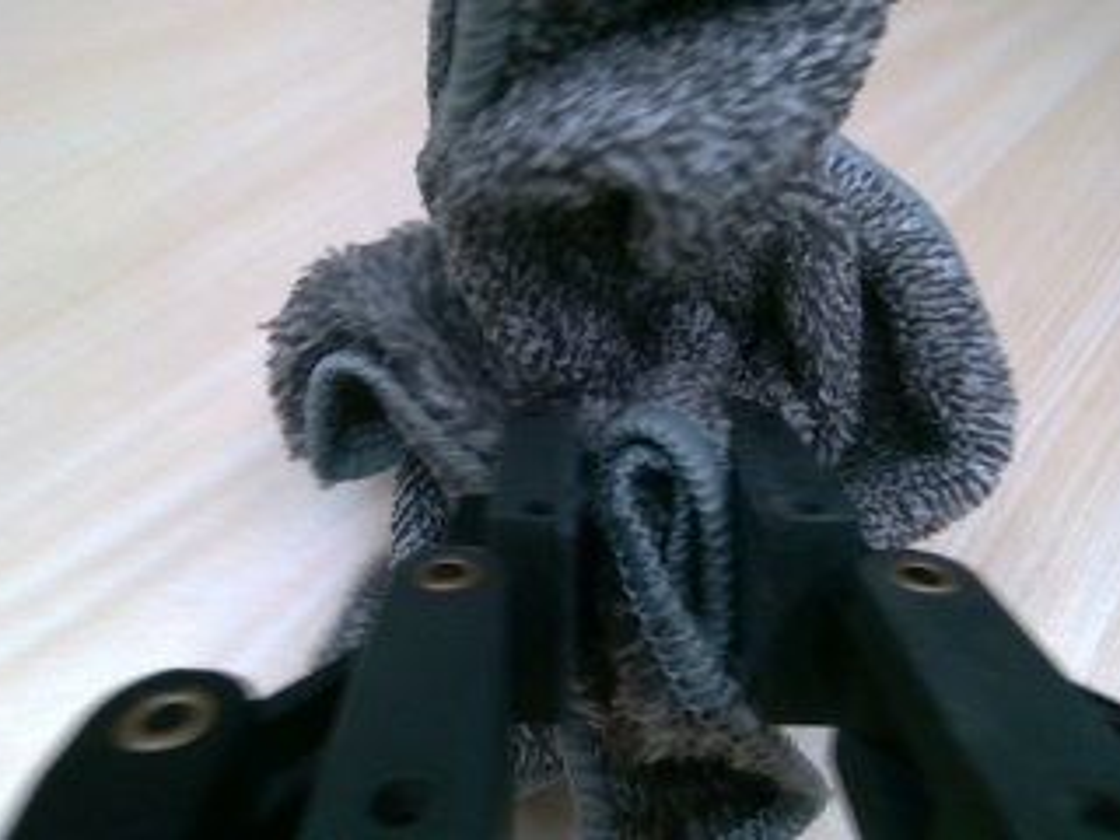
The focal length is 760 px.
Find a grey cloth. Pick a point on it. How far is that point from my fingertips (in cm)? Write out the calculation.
Where the fingertips would meet: at (639, 470), depth ≈ 11.4 cm
Grey cloth: at (670, 257), depth ≈ 8.8 cm
Forward = object depth - fingertip depth = 8.8 - 11.4 = -2.6 cm
Right of the fingertips ≈ 0.2 cm
Down from the fingertips ≈ -2.6 cm
Distance = √(forward² + right² + down²) = √((-2.6)² + 0.2² + (-2.6)²) = 3.7 cm
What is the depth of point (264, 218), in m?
0.189
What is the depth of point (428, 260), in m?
0.115
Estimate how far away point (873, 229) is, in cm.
10.0
